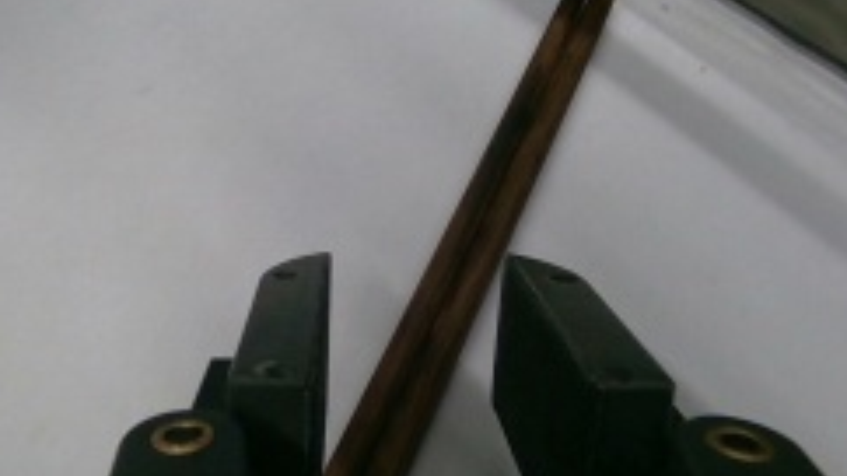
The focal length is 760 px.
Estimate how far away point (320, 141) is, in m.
0.14
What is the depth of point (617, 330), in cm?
7.6
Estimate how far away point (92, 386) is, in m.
0.13
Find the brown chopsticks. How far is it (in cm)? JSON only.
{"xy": [470, 299], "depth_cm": 11.7}
